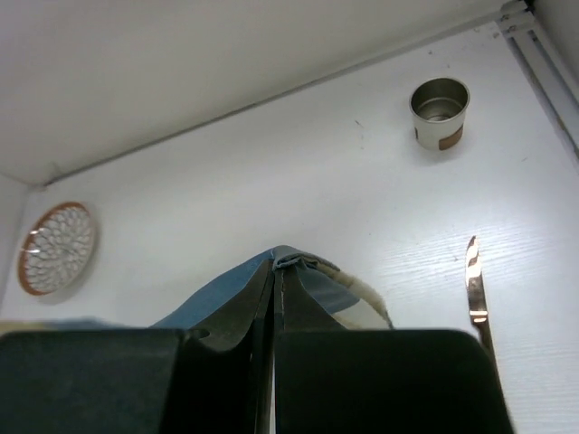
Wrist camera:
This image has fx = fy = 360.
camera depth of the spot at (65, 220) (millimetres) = 782
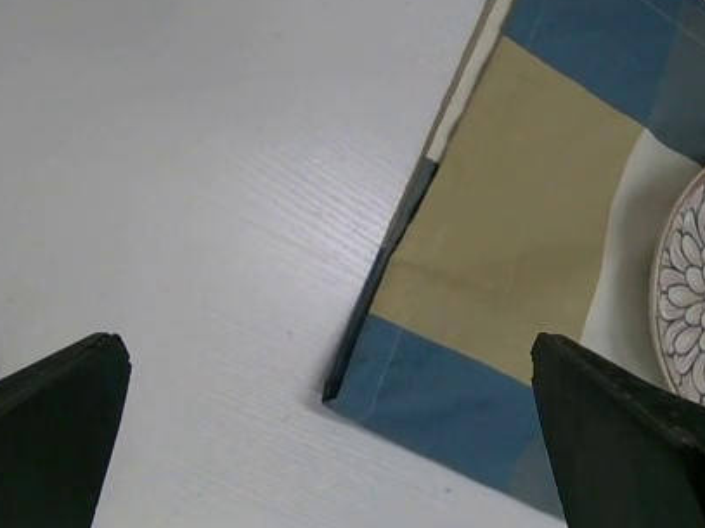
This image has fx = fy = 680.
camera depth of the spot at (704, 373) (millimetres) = 458
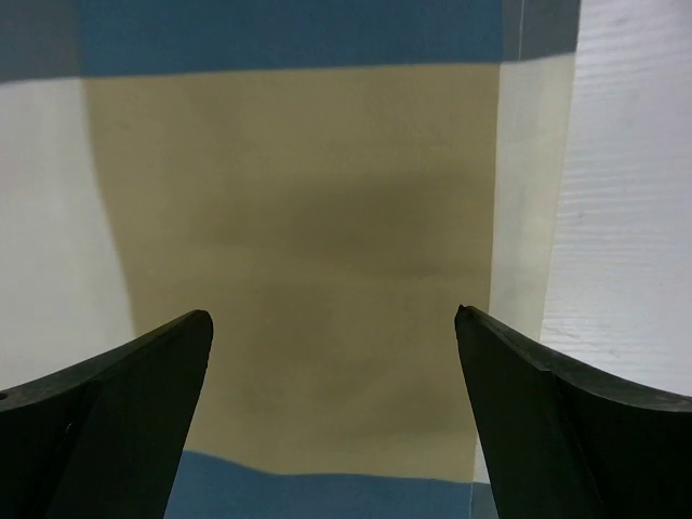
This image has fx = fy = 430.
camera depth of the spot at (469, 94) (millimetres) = 167
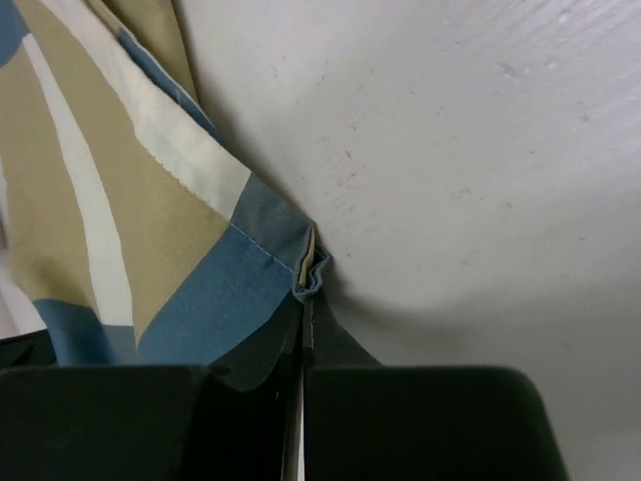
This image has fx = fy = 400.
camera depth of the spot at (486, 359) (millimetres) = 112
